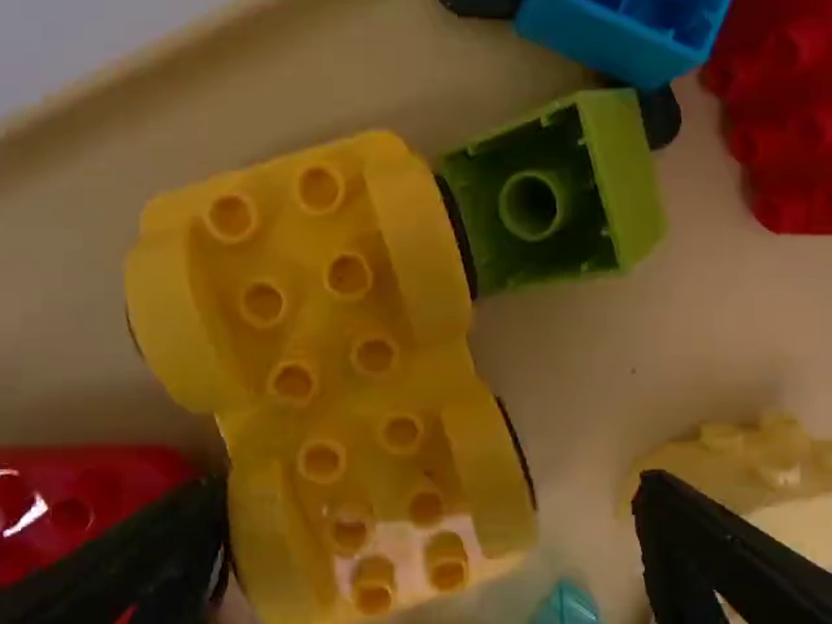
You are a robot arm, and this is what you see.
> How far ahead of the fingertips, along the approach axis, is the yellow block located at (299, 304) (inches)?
About 0.5 in
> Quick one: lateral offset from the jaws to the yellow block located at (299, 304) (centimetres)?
Left by 2.4 cm
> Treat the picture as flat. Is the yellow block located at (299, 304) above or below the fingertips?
Above
